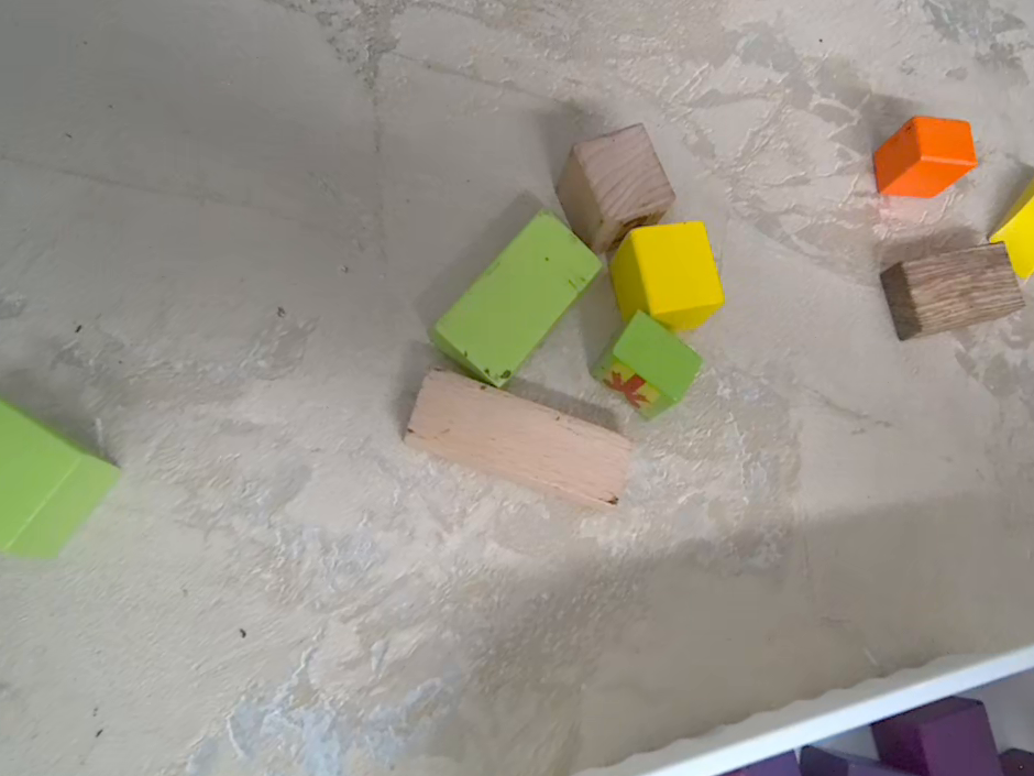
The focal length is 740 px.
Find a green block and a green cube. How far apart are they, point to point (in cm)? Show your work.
Green block: at (0, 479), depth ≈ 19.1 cm
Green cube: at (652, 369), depth ≈ 25.1 cm
Gap in the image plane ≈ 17.4 cm
Depth gap = 25.1 - 19.1 = 6.0 cm
Total distance = sqrt(gap in the image plane^2 + depth gap^2) = sqrt(17.4^2 + 6.0^2) = 18.4 cm
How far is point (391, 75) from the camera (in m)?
0.28
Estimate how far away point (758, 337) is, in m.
0.30
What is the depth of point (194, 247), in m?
0.24
